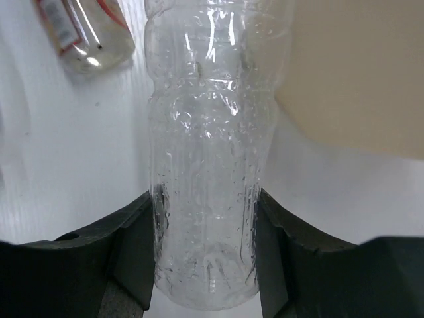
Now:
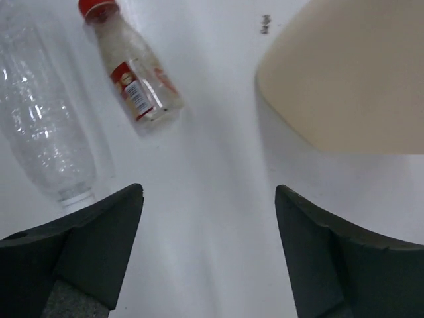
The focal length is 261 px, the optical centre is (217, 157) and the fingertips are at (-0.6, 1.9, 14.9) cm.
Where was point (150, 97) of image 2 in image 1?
[78, 23]
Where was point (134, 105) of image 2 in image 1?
[54, 32]
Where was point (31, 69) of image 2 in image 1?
out of view
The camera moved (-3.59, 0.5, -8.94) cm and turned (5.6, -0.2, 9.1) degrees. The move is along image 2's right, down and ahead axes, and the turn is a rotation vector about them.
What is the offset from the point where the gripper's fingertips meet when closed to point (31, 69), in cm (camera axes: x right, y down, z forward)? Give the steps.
Match in image 1: out of view, so can't triangulate
Estimated depth: about 27.7 cm
Right of the camera: about -20.1 cm
Down from the camera: about -9.5 cm
From the fingertips = (right, down, depth) - fingertips = (-20.1, -9.5, 27.7) - (-0.6, 1.9, 14.9) = (-19.5, -11.4, 12.8) cm
If I closed now, would that point be between the fingertips? no
